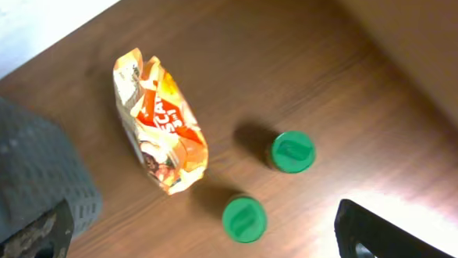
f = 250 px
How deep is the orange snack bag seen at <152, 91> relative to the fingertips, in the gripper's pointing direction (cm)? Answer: 27.0 cm.
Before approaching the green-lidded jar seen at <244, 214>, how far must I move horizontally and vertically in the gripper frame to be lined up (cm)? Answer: 5.5 cm right, 21.2 cm down.
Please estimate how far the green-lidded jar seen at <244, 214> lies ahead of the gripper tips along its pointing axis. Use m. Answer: 0.212 m.
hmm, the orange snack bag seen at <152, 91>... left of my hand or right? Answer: Left.
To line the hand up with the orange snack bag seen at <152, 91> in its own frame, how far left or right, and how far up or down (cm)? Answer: 7.8 cm left, 4.0 cm down.
